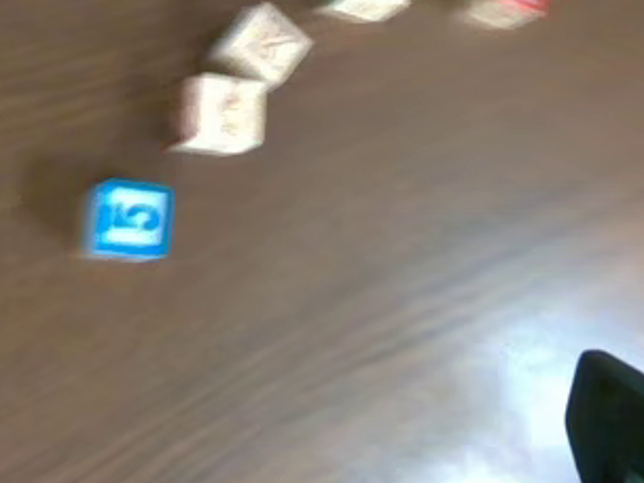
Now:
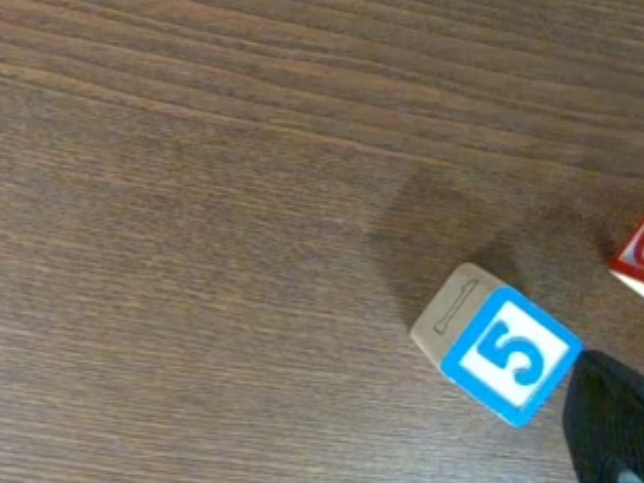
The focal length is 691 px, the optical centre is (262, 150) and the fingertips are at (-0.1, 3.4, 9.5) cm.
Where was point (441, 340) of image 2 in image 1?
[90, 236]
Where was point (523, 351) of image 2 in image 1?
[142, 210]
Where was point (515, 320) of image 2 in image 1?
[127, 196]
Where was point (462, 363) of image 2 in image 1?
[109, 237]
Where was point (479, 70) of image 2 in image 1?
[31, 74]
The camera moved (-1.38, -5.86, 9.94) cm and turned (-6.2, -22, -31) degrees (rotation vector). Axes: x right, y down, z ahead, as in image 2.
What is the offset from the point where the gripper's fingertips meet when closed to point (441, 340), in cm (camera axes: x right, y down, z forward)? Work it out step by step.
In image 1: (90, 236)
Lens distortion: small
Corrected for the turn = (90, 236) rotated by (6.2, 22, 31) degrees = (348, 134)
Shift in y = 134 - 340 = -206 px
Pixels from centre = 134 - 150 = -16 px
Depth = (focal length * move down - pixels from centre * move ahead) / shift = (691 * (-5.86) - (-16) * 9.94) / (-206) = (-4049.26 - (-159.04)) / (-206) = -3890.22 / (-206) = 18.9 cm
Right of the camera = (x - centre x) * depth / focal length = (441 - 262) * 18.9 / 691 = 4.9 cm
Down from the camera = (y - centre y) * depth / focal length = (340 - 150) * 18.9 / 691 = 5.2 cm
Offset = (right, down, depth) - fingertips = (4.9, 5.2, 18.9) - (-0.1, 3.4, 9.5) = (5.0, 1.8, 9.4) cm
Between the fingers? no
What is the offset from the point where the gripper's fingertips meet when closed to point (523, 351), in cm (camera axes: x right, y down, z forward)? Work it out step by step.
In image 1: (142, 210)
Lens distortion: small
Corrected for the turn = (142, 210) rotated by (6.2, 22, 31) degrees = (404, 138)
Shift in y = 138 - 351 = -213 px
Pixels from centre = 138 - 150 = -12 px
Depth = (focal length * move down - pixels from centre * move ahead) / shift = (691 * (-5.86) - (-12) * 9.94) / (-213) = (-4049.26 - (-119.28)) / (-213) = -3929.98 / (-213) = 18.5 cm
Right of the camera = (x - centre x) * depth / focal length = (523 - 262) * 18.5 / 691 = 7.0 cm
Down from the camera = (y - centre y) * depth / focal length = (351 - 150) * 18.5 / 691 = 5.4 cm
Offset = (right, down, depth) - fingertips = (7.0, 5.4, 18.5) - (-0.1, 3.4, 9.5) = (7.1, 2.0, 9.0) cm
Between the fingers? no
